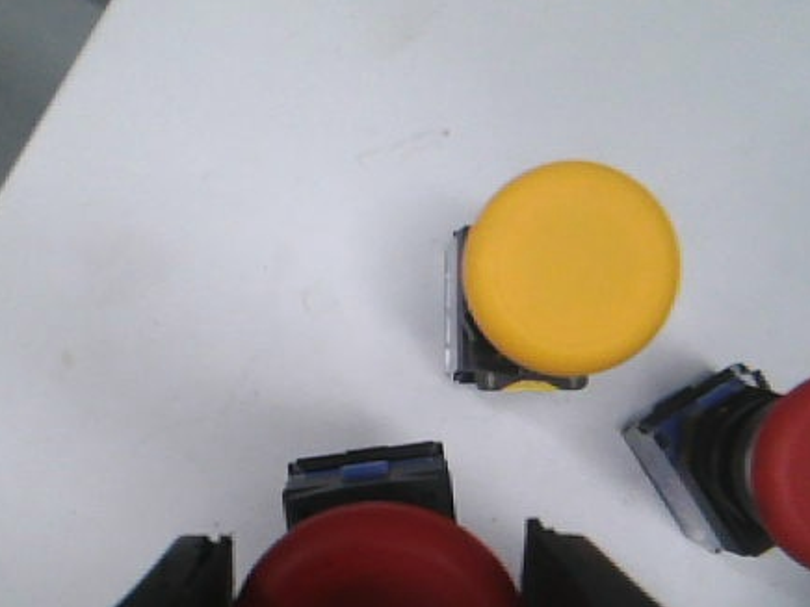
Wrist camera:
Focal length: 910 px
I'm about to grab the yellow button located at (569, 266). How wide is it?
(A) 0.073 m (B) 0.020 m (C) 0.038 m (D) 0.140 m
C

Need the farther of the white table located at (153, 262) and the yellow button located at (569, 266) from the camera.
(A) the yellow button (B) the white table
B

